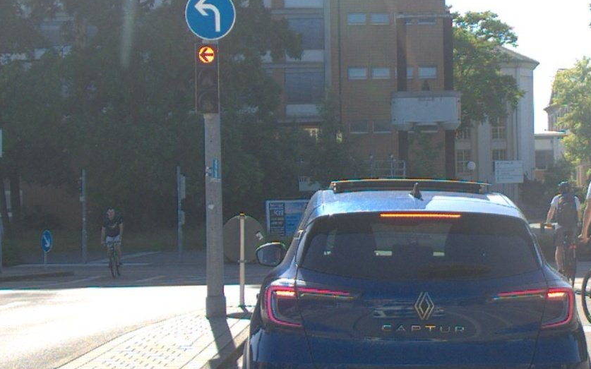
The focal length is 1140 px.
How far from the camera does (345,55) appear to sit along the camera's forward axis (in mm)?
79631

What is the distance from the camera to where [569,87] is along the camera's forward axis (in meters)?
77.8

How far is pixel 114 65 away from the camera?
2079 inches

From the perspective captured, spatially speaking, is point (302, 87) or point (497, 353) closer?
point (497, 353)

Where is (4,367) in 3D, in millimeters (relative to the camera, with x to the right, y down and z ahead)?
(-2676, 1623, 10899)

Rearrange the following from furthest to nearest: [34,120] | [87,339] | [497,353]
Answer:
[34,120], [87,339], [497,353]

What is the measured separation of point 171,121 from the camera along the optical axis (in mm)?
53361

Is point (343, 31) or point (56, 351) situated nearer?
point (56, 351)

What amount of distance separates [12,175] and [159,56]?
10.6 meters

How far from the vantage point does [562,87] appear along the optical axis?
77919 mm

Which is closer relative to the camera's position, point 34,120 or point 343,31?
point 34,120

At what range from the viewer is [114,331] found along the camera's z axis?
1389 centimetres

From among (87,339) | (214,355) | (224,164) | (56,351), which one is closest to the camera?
(214,355)

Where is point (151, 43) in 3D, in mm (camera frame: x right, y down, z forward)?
(-6284, -5919, 51262)

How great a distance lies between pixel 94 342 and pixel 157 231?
4502cm

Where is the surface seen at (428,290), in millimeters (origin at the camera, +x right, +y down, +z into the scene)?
(624, 472, 5296)

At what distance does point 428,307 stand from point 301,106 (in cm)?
7507

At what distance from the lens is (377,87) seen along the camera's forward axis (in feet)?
261

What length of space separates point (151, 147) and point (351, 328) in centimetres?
4666

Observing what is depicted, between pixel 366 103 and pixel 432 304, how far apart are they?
74.7 metres

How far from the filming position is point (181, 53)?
52.8m

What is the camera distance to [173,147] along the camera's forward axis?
170ft

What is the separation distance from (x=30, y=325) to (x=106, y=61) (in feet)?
124
